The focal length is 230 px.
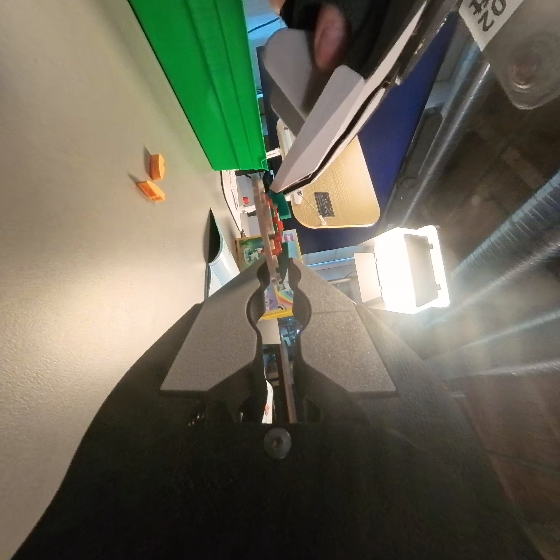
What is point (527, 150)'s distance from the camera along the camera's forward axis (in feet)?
6.925

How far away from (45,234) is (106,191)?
0.054 meters

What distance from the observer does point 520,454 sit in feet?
8.915

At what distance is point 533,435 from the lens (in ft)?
8.246

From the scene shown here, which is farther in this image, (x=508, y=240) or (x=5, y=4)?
(x=508, y=240)

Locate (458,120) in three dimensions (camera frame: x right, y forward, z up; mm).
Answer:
(1709, 2255, 1533)

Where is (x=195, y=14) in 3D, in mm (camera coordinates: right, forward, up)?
(-83, 230, 260)

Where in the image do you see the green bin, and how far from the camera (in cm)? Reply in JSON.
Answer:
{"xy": [209, 85], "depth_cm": 29.3}

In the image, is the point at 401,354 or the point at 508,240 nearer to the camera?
the point at 401,354

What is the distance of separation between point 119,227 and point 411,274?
1.908ft

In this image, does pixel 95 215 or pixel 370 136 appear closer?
pixel 95 215

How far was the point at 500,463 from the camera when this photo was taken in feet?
9.929

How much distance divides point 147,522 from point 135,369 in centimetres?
3.9

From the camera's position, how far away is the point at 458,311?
9.133 ft

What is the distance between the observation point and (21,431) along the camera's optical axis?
79 millimetres

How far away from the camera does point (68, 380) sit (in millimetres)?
98

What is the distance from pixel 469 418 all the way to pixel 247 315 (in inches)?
184.33

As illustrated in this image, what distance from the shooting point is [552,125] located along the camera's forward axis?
190.8 centimetres
